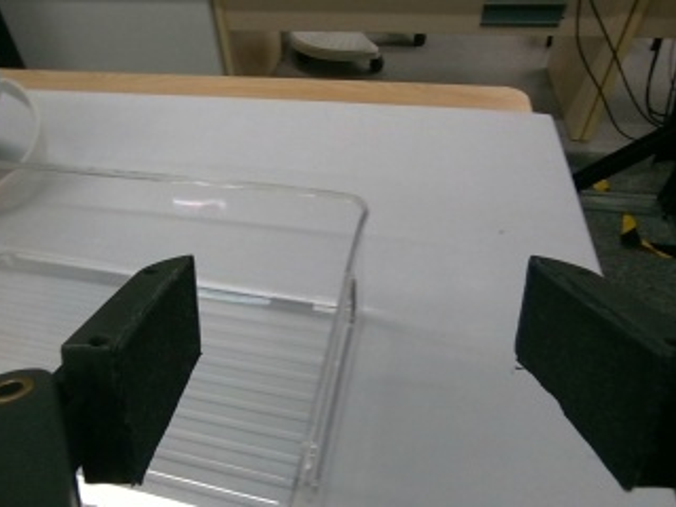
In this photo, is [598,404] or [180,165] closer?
[598,404]

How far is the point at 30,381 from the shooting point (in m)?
0.062

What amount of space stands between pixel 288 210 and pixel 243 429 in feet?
0.539

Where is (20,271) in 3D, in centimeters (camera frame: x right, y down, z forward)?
(-21.1, 1.2, 29.3)

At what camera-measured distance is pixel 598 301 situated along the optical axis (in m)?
0.079

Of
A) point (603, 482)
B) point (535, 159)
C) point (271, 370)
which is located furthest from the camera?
point (535, 159)

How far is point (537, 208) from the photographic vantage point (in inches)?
12.94

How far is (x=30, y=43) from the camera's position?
152.2 cm

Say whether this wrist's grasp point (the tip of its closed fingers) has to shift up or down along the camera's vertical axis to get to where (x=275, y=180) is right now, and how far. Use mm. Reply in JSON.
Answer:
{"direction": "up", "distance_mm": 63}

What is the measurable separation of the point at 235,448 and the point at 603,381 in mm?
173

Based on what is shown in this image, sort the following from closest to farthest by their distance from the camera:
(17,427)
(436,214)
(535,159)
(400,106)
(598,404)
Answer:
(17,427) → (598,404) → (436,214) → (535,159) → (400,106)

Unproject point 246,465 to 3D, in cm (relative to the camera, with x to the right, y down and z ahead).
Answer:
(-4.1, 9.5, 20.3)

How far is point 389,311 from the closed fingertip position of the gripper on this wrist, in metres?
0.156

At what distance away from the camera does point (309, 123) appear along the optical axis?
421 millimetres

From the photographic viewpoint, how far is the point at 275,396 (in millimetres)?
227

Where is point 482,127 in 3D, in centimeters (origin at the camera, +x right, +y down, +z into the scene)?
(12.7, -11.1, 40.9)

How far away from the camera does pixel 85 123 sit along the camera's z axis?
434 millimetres

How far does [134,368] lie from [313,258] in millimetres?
229

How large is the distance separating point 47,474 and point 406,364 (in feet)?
0.675

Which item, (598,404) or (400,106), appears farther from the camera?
(400,106)

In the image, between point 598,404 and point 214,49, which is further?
point 214,49

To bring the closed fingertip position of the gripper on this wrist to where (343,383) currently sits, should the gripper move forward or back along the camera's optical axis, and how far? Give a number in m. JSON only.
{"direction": "forward", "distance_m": 0.120}

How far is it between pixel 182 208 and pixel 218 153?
7.6 centimetres

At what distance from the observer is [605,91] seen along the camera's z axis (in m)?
1.385

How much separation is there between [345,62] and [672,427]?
6.791ft

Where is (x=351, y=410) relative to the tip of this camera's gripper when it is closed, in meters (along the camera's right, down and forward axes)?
(0.003, 0.069, 0.108)

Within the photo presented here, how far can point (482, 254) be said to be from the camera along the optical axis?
29.5 cm
